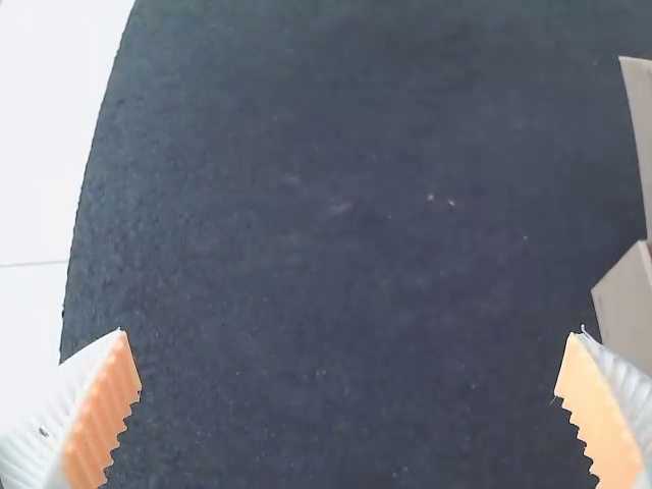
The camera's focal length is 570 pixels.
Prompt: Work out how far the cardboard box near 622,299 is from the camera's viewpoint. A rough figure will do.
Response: Somewhere near 0.35 m.

